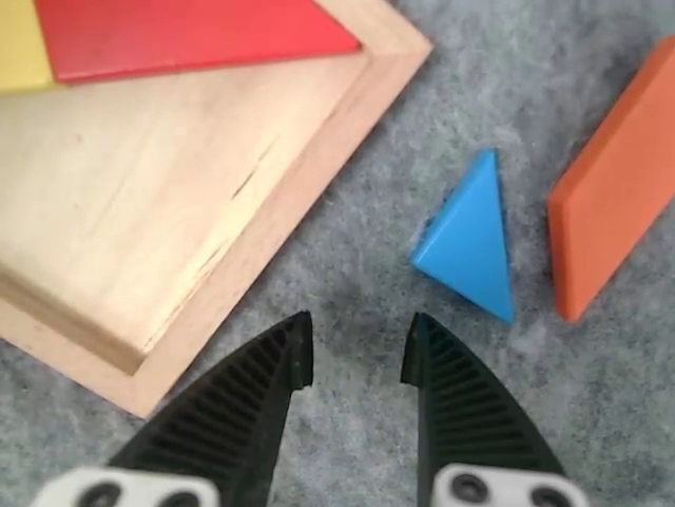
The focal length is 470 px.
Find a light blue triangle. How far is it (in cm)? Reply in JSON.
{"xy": [471, 243], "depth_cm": 12.2}
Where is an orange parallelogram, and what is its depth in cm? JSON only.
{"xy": [616, 201], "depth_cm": 12.1}
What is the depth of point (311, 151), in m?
0.115
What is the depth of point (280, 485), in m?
0.146
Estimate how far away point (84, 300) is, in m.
0.127
